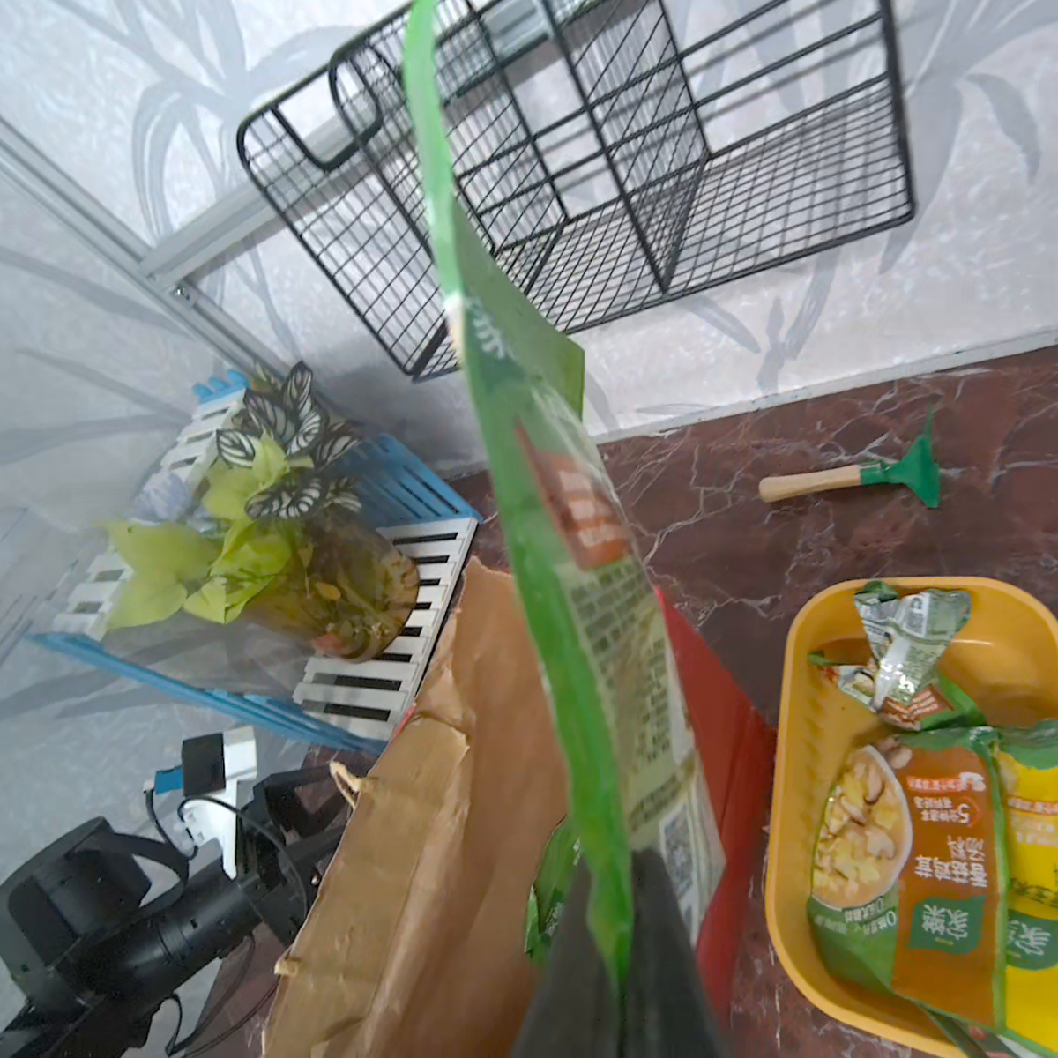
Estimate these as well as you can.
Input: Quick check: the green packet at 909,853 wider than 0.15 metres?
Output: no
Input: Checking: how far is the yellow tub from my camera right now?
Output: about 0.408 metres
